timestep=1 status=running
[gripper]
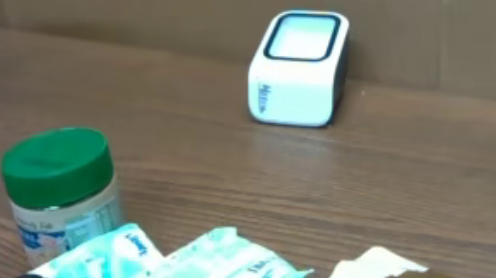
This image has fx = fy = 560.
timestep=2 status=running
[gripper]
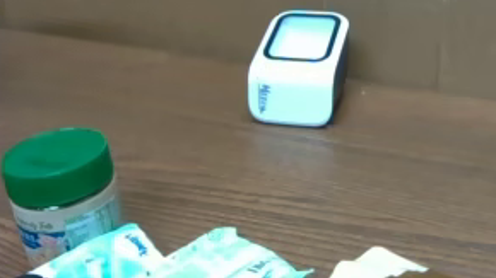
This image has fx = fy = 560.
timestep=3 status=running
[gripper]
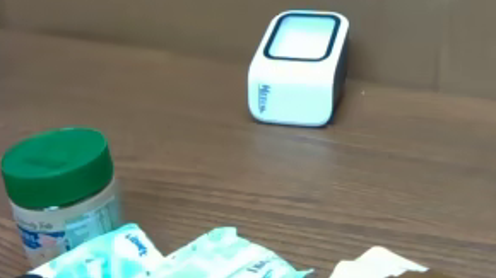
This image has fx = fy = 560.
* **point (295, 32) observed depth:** 59 cm.
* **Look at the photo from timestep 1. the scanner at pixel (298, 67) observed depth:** 56 cm.
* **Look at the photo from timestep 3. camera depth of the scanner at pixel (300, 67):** 56 cm.
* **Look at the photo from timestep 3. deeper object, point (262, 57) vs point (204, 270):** Point (262, 57).
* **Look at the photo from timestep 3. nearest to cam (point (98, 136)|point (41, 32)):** Point (98, 136).
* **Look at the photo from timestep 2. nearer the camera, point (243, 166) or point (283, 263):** Point (283, 263).
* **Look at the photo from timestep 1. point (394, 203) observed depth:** 44 cm.
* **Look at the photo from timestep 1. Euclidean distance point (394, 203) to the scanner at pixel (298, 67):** 18 cm.
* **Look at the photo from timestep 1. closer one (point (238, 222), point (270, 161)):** Point (238, 222).
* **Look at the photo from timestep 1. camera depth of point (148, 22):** 84 cm.
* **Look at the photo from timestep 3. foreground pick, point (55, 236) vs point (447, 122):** Point (55, 236).
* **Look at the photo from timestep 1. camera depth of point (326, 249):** 40 cm.
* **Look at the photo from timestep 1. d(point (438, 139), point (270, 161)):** 17 cm.
